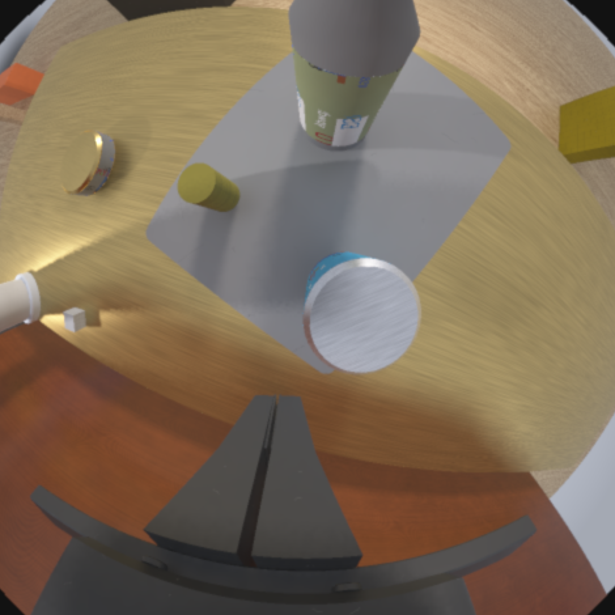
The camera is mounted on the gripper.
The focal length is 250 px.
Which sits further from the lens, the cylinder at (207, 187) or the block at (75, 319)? The block
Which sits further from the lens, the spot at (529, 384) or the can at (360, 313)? The spot at (529, 384)
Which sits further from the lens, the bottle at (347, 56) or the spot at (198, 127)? The spot at (198, 127)
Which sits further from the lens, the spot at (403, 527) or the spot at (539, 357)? The spot at (403, 527)
